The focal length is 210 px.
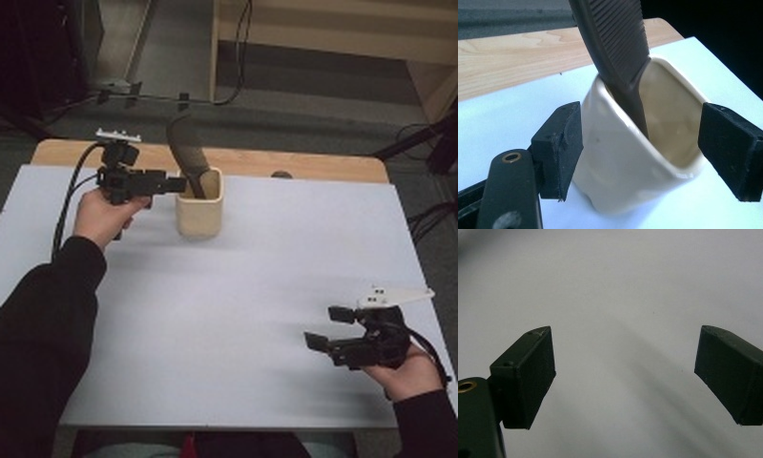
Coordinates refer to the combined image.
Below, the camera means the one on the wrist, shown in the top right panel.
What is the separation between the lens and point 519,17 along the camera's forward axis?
1380 millimetres

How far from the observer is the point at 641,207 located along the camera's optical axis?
0.673ft

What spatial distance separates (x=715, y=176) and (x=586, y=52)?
267 mm

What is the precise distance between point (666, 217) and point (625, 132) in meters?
0.145

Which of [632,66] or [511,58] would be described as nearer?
[632,66]

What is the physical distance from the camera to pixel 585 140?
144 millimetres

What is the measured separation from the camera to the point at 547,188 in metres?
0.076

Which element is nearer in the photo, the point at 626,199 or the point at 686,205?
the point at 626,199

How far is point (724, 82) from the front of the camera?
43.5cm

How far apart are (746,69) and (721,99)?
2.381 ft

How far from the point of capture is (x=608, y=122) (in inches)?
4.66

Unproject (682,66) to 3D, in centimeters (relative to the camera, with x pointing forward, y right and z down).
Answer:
(40.6, 14.4, -9.6)

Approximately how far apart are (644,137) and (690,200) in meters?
0.166

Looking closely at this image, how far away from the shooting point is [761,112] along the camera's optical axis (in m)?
0.420

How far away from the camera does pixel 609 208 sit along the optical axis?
0.168 m

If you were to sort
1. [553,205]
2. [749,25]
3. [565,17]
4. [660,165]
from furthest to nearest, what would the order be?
[565,17]
[749,25]
[553,205]
[660,165]

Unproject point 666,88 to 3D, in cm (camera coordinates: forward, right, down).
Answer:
(17.2, 4.7, -2.2)
